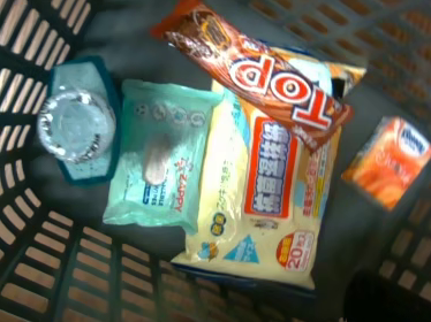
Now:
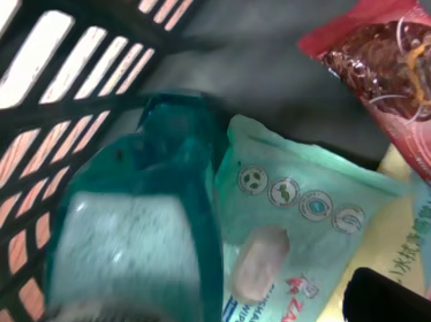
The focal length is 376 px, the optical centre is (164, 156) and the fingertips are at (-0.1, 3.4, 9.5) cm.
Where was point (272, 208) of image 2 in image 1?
[155, 123]
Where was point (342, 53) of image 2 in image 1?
[171, 31]
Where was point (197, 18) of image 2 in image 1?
[90, 28]
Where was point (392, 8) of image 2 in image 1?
[190, 6]
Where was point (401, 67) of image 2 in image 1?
[200, 33]
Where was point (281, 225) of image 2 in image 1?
[163, 131]
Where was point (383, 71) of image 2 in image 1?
[192, 36]
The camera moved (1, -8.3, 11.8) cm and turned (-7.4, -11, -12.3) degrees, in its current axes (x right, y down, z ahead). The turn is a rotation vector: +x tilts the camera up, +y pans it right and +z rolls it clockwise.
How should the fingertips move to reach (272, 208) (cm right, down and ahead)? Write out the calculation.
Same point in image 1: (155, 123)
Lens distortion: small
Without the rotation = (155, 123) rotated by (7.4, 11, 12.3) degrees = (241, 79)
Disparity in y = 79 − 208 = -129 px
Pixels from centre = 79 − 156 = -77 px
Depth = (focal length × move down − pixels from centre × move ahead) ÷ disparity = (376 × (-8.3) − (-77) × 11.8) ÷ (-129) = (-3120.8 − (-908.6)) ÷ (-129) = -2212.2 ÷ (-129) = 17.1 cm
Right of the camera = (x − centre x) × depth ÷ focal length = (272 − 164) × 17.1 ÷ 376 = 4.9 cm
Down from the camera = (y − centre y) × depth ÷ focal length = (208 − 156) × 17.1 ÷ 376 = 2.4 cm
Offset = (right, down, depth) − fingertips = (4.9, 2.4, 17.1) − (-0.1, 3.4, 9.5) = (5.0, -1.0, 7.6) cm
Between the fingers? no
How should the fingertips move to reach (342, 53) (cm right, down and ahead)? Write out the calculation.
Same point in image 1: (171, 31)
Lens distortion: small
Without the rotation = (171, 31) rotated by (7.4, 11, 12.3) degrees = (281, -17)
Disparity in y = -17 − 53 = -70 px
Pixels from centre = -17 − 156 = -173 px
Depth = (focal length × move down − pixels from centre × move ahead) ÷ disparity = (376 × (-8.3) − (-173) × 11.8) ÷ (-70) = (-3120.8 − (-2041.4)) ÷ (-70) = -1079.4 ÷ (-70) = 15.4 cm
Right of the camera = (x − centre x) × depth ÷ focal length = (342 − 164) × 15.4 ÷ 376 = 7.3 cm
Down from the camera = (y − centre y) × depth ÷ focal length = (53 − 156) × 15.4 ÷ 376 = -4.2 cm
Offset = (right, down, depth) − fingertips = (7.3, -4.2, 15.4) − (-0.1, 3.4, 9.5) = (7.4, -7.6, 5.9) cm
Between the fingers? no
